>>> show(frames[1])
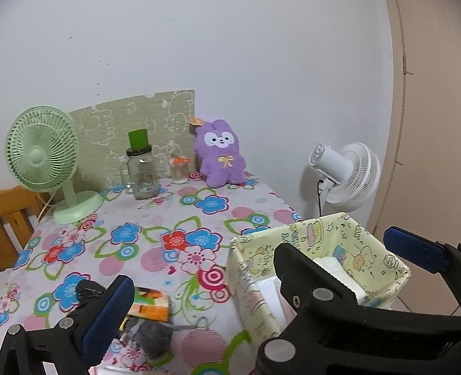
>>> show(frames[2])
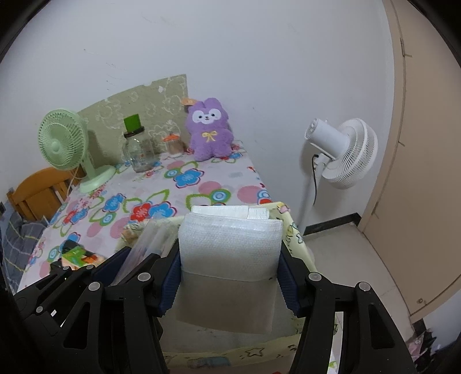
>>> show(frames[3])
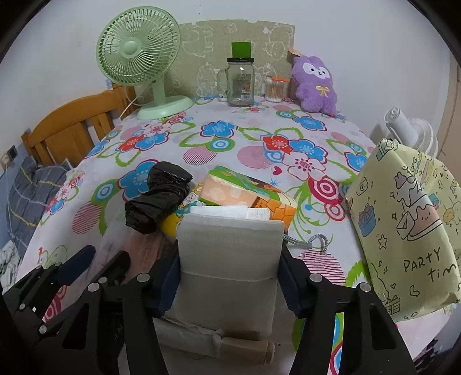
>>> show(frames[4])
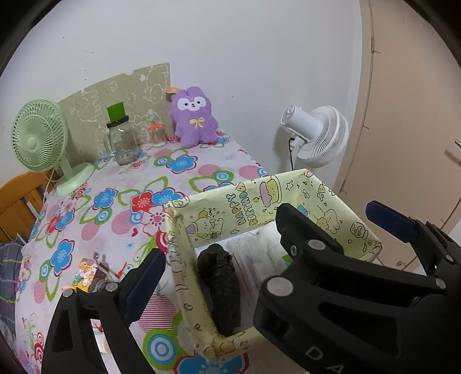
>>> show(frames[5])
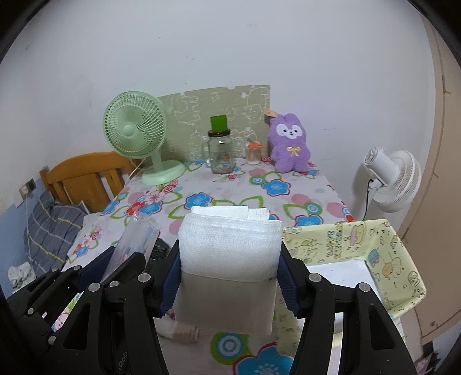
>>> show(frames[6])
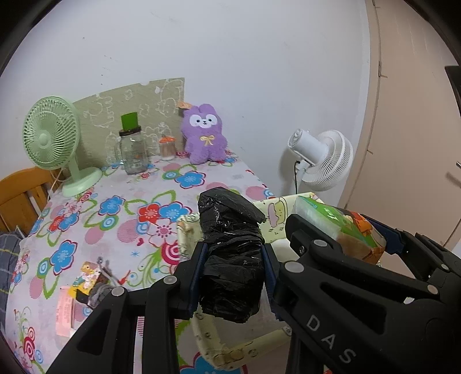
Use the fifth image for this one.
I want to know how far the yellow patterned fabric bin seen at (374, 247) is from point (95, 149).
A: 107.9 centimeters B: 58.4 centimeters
A

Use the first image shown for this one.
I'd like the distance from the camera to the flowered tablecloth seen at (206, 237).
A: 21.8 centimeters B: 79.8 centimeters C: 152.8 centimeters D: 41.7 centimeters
D

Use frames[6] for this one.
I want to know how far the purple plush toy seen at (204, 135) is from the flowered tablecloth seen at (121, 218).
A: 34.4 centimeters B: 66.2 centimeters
A

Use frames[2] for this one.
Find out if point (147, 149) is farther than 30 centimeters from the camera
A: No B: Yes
B

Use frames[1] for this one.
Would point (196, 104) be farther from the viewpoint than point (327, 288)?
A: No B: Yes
B

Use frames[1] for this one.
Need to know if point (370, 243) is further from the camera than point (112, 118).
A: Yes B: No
B

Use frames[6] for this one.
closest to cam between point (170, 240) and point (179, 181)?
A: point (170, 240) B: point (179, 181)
A

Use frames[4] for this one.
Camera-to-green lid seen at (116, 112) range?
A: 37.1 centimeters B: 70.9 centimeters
A

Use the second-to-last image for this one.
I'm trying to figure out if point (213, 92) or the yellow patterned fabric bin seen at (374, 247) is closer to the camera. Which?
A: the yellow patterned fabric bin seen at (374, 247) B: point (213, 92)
A

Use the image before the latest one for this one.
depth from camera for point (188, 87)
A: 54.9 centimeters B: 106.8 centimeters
A

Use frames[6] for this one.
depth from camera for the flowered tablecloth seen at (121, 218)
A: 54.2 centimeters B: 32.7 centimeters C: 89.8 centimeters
B

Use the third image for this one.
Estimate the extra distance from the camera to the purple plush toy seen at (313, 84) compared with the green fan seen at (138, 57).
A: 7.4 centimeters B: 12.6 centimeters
B

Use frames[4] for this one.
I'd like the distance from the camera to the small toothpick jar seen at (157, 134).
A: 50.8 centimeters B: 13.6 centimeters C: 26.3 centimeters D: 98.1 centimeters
A

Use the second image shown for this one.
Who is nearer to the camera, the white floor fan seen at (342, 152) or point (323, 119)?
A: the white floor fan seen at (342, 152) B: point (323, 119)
A

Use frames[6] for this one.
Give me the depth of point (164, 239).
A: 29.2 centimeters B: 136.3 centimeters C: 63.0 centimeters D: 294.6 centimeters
A

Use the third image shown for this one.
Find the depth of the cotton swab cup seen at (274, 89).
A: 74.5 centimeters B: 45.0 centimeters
B

